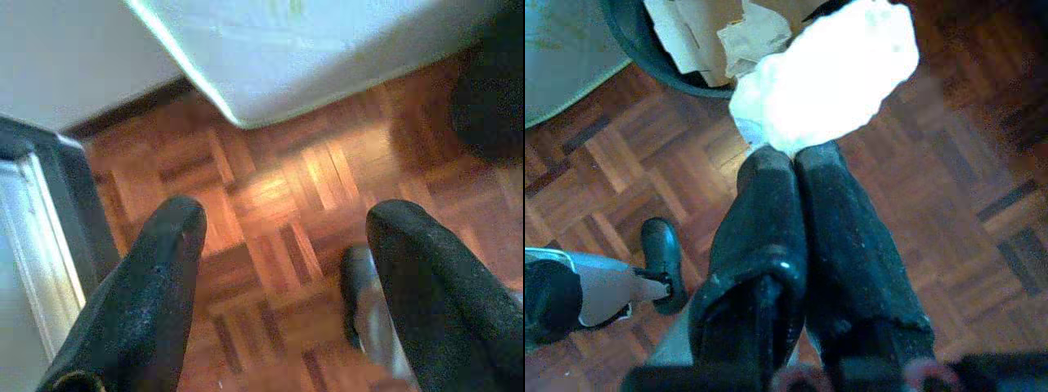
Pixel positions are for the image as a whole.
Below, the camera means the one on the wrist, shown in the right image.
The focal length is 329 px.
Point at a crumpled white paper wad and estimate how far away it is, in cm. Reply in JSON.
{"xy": [828, 74], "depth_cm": 7.9}
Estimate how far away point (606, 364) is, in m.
0.710
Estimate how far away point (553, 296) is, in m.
0.297
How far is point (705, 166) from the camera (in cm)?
67.4
